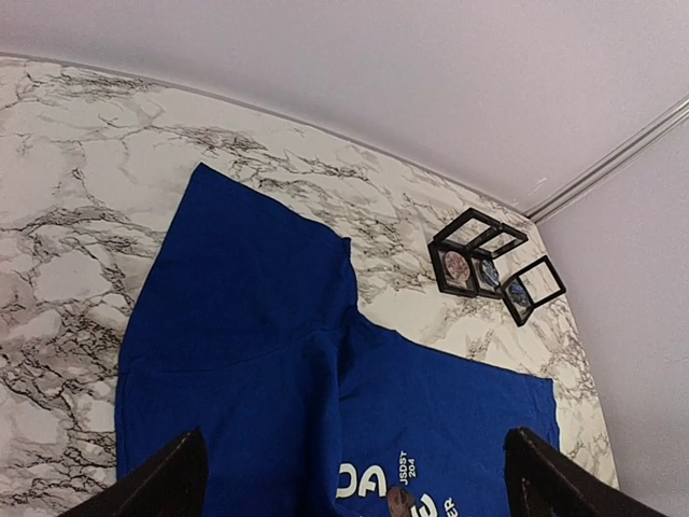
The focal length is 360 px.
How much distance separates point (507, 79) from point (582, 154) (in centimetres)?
32.1

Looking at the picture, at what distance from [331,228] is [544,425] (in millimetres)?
399

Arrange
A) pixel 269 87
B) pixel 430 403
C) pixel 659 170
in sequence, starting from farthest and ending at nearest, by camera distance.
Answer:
pixel 659 170
pixel 269 87
pixel 430 403

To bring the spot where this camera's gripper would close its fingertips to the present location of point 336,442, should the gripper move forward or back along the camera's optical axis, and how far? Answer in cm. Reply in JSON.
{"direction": "forward", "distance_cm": 13.4}

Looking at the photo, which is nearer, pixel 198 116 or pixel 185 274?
pixel 185 274

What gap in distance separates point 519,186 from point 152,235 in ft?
2.298

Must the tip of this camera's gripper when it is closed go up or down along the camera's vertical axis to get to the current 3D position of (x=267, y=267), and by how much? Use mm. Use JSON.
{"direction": "up", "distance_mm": 51}

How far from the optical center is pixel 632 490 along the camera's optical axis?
0.510m

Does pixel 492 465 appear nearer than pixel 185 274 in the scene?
No

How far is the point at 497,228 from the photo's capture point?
0.449 meters

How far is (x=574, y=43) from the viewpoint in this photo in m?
0.395

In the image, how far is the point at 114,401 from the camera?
18.7cm

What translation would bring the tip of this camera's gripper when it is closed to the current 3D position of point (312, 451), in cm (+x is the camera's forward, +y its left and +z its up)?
(13.9, 2.8, -7.8)

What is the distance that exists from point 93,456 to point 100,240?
15.3 cm

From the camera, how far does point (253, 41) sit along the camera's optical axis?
347 mm

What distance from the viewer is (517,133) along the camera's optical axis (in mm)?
561

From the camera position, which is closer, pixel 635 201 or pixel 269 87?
pixel 269 87

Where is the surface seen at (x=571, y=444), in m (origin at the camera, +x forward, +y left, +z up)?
(0.461, -0.352, -0.287)

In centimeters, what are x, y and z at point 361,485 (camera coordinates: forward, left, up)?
(25.2, -0.8, -17.4)

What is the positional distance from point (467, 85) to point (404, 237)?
0.244 m

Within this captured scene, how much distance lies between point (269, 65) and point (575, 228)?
28.87 inches

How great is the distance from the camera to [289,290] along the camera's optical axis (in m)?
0.304

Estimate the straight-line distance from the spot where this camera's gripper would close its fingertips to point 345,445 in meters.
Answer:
0.190

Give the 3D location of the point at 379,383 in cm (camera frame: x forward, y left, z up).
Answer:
(30.7, -2.4, -10.4)

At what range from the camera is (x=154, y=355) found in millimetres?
209

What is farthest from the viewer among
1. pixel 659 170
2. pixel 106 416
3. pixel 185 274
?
pixel 659 170

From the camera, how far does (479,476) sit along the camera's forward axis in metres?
0.321
